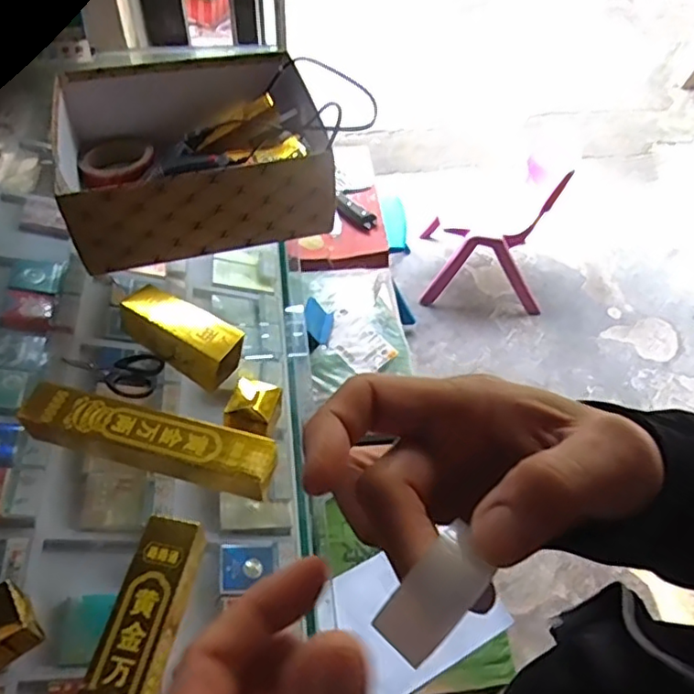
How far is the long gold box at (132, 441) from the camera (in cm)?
56.5
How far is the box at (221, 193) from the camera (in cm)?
76.9
